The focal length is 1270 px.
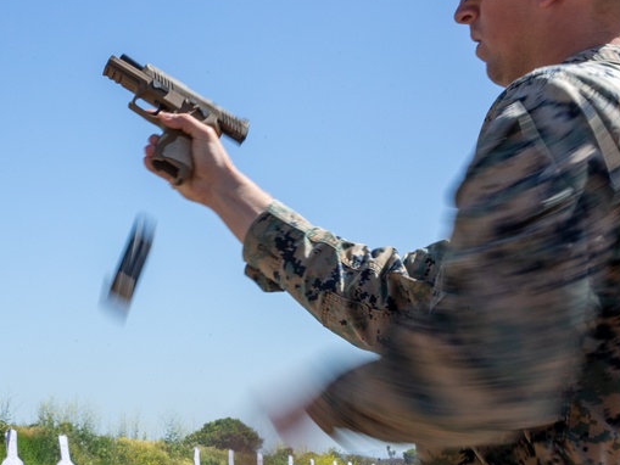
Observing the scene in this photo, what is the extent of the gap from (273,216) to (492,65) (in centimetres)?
55

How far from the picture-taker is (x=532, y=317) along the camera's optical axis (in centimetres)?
159

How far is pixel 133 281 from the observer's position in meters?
2.83

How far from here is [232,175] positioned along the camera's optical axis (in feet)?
8.69

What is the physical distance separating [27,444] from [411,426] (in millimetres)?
18589

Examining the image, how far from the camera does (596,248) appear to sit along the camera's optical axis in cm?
170

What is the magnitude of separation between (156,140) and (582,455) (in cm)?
133

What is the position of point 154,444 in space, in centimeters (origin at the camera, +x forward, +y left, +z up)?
(2268, 277, -377)

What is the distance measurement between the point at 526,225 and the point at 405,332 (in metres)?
0.21

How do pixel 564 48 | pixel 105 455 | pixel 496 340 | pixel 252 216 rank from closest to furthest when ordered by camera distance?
pixel 496 340
pixel 564 48
pixel 252 216
pixel 105 455

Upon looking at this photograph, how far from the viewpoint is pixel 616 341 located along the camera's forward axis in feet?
6.02

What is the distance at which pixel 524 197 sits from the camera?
5.38ft

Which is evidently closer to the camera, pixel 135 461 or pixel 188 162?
pixel 188 162

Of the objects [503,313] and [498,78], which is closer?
[503,313]

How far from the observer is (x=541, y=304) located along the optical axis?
1591mm

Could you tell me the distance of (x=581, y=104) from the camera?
69.4 inches

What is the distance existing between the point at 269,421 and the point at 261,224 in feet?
2.85

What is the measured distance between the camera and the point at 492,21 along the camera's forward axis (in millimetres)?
2246

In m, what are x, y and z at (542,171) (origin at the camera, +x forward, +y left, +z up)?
(1.66, -0.30, 0.08)

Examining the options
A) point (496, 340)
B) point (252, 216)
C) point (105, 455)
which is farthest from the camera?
point (105, 455)

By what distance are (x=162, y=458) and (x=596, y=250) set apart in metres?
20.4

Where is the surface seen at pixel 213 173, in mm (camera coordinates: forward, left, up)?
(2677, 203, 125)

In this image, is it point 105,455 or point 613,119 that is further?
point 105,455
